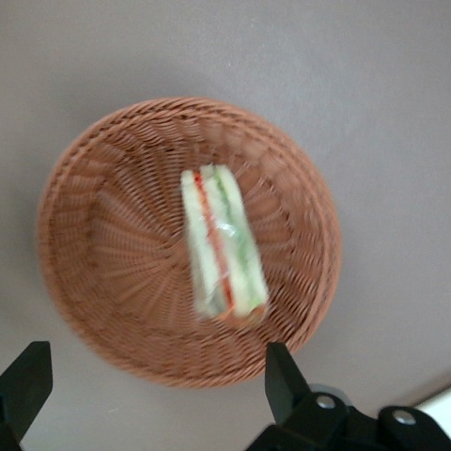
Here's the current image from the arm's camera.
[request] Give me the in-plane correction for aiming the gripper at the basket at (93, 236). Measure in m. Format: JSON Count right and down as positive.
[reply] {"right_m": -0.090, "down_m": -0.006}
[request] Within 0.02 m, is the end effector aimed at the sandwich at (223, 240)? Format: JSON
[reply] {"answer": false}
